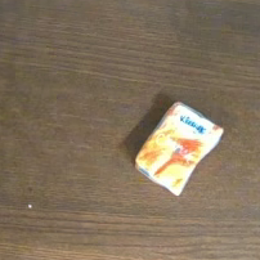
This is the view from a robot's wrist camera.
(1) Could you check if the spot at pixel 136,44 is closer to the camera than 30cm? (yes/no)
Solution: no
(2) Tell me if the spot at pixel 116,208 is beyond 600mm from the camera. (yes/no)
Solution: no
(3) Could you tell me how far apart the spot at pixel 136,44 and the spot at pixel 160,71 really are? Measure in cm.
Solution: Somewhere around 4.0cm.
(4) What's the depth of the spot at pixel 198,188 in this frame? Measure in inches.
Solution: I'd estimate 16.1in.
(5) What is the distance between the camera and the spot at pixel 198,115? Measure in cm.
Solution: Approximately 40.8cm.
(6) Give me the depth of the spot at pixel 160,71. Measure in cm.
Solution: I'd say 44.6cm.
